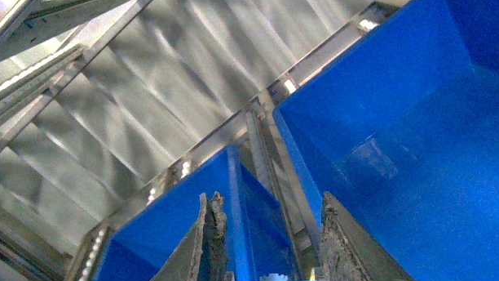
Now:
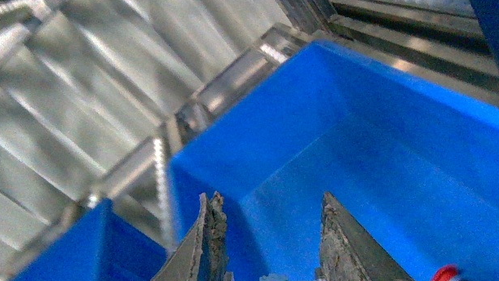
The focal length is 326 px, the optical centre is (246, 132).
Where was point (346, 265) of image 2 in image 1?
on the gripper
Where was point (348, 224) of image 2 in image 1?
on the gripper
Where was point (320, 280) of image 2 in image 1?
on the gripper
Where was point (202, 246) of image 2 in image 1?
on the gripper
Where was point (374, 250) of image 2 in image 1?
on the gripper
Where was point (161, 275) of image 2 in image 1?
on the gripper
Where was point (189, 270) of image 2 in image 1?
on the gripper
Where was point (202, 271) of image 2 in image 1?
on the gripper
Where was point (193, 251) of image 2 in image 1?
on the gripper
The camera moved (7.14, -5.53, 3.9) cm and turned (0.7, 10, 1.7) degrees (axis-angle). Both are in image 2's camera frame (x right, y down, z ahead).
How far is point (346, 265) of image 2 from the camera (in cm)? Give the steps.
Same point in image 1: it moves with the camera, so can't triangulate
Depth by eye ≈ 7.6 cm
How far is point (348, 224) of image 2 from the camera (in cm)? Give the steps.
Same point in image 1: it moves with the camera, so can't triangulate
Depth by eye ≈ 8.2 cm
